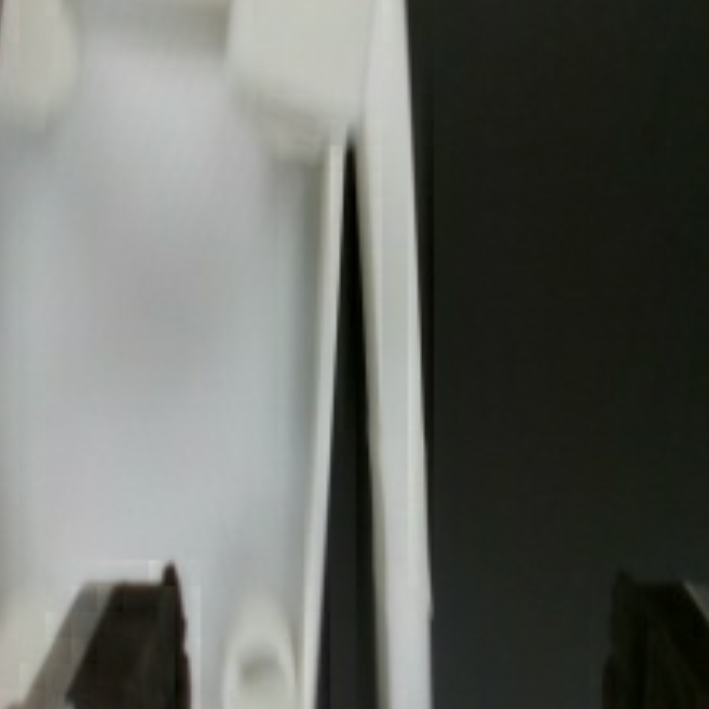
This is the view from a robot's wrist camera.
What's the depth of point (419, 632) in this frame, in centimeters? ~25.4 centimeters
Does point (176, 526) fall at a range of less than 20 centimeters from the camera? no
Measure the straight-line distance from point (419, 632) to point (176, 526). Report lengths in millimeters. ~123 millimeters
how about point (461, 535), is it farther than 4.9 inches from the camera yes
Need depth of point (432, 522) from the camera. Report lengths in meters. ~0.280 meters
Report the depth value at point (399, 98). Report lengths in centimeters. ~22.4 centimeters
